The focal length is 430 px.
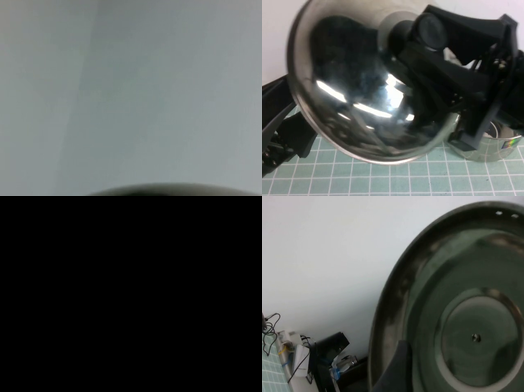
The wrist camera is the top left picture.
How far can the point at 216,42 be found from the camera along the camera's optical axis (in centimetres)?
71.4

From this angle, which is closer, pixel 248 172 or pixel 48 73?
pixel 248 172

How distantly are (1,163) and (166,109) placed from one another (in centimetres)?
31.6

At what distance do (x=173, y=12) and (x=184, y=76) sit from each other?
5.09 inches

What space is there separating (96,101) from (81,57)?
10.7cm

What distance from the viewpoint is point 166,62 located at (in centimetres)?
77.0

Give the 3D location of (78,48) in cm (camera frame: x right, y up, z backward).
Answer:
(-10.9, 10.2, -90.6)

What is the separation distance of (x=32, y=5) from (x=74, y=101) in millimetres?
213

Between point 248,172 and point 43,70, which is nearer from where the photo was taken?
point 248,172

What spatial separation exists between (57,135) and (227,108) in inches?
14.37

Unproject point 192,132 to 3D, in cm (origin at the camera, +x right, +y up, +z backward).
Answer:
(9.8, -5.5, -69.4)

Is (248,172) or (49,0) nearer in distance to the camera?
(248,172)

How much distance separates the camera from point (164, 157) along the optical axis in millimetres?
716

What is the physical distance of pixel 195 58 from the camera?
2.403ft

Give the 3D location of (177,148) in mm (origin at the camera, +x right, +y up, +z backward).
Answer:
(75, -82, -705)

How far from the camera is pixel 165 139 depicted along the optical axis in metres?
0.72

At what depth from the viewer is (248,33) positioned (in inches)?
26.73

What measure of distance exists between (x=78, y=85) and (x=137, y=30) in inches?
6.93

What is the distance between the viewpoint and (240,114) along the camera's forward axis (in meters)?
0.65

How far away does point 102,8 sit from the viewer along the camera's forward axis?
933 mm

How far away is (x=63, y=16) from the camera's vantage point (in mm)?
873
